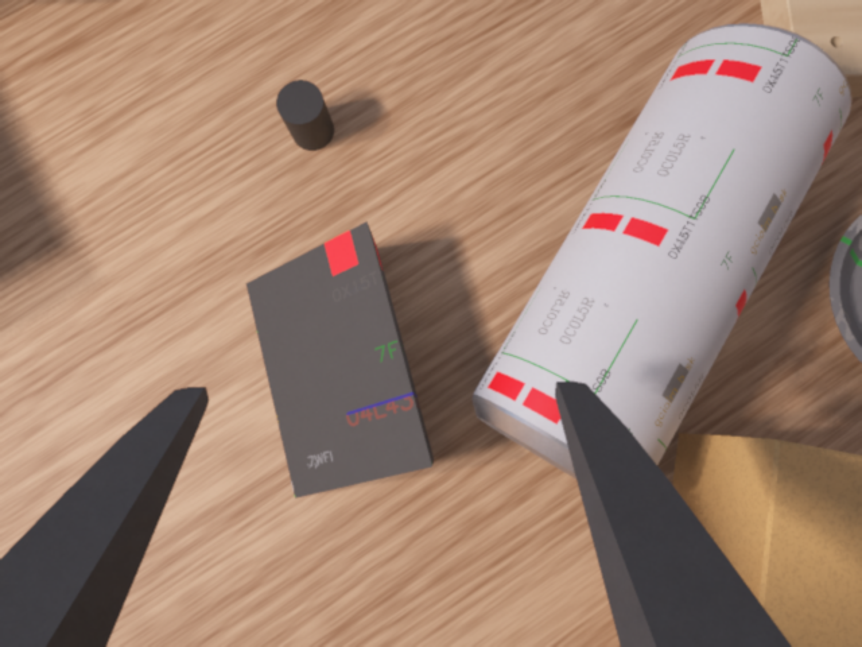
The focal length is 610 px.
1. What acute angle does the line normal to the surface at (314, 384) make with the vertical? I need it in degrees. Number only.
32
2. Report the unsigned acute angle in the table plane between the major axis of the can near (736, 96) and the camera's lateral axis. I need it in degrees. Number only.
59
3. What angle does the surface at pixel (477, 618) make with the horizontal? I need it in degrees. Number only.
0
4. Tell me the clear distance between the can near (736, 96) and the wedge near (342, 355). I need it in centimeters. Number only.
1.6
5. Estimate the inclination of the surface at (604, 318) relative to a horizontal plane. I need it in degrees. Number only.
20
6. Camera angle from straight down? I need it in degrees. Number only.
9
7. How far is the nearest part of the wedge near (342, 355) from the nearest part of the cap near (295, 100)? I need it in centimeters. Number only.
4.0
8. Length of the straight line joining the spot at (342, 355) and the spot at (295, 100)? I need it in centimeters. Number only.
8.5
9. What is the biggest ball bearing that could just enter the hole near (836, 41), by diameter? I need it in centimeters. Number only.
0.4
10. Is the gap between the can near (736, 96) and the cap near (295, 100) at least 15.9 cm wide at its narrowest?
no
